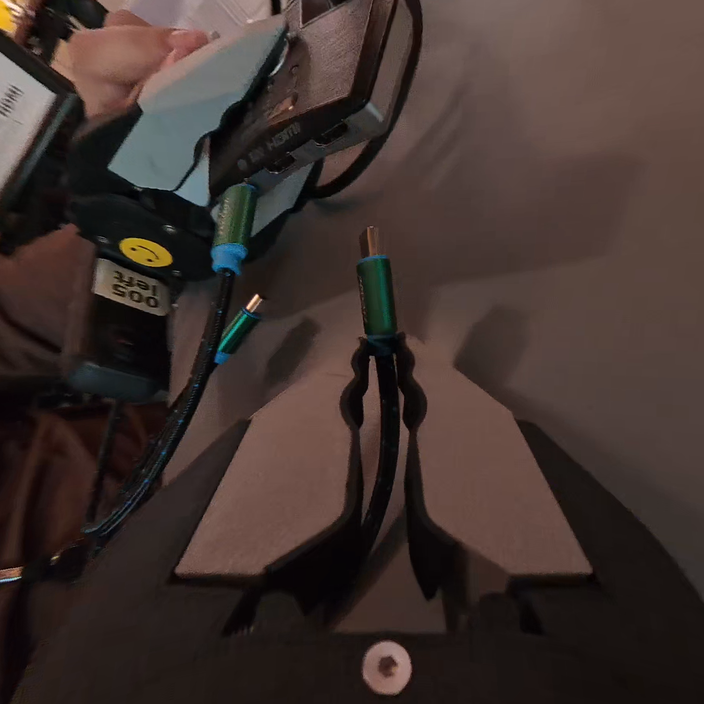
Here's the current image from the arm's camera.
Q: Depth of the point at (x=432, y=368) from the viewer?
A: 0.113 metres
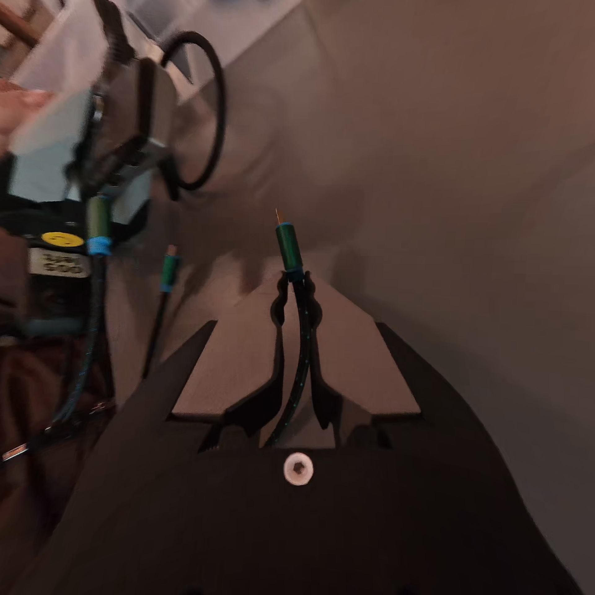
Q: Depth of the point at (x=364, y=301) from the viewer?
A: 0.162 metres
